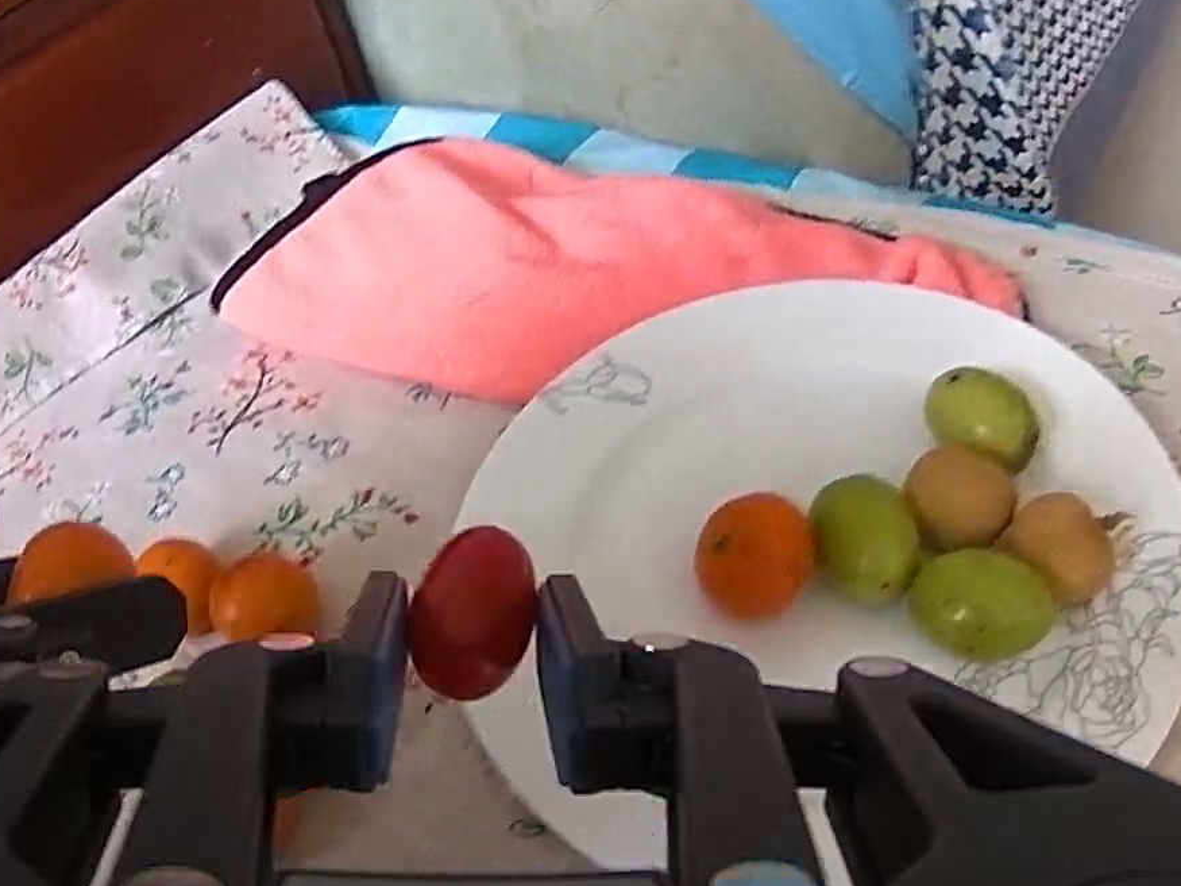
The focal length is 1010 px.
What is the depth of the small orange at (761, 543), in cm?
24.7
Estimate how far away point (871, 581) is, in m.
0.228
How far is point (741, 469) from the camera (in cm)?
28.5
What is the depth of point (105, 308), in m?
0.441
